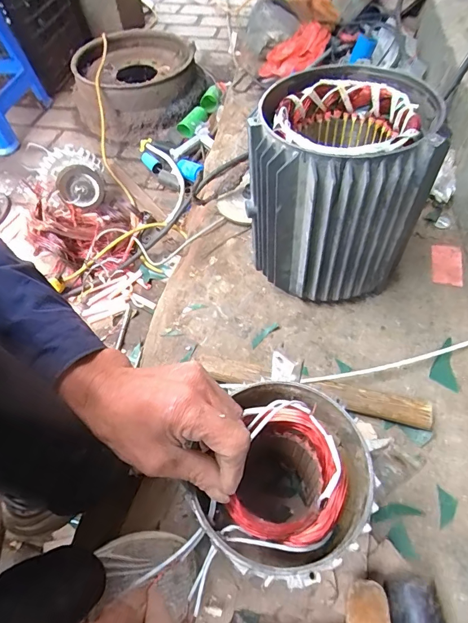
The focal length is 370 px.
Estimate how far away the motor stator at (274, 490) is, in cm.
38.5
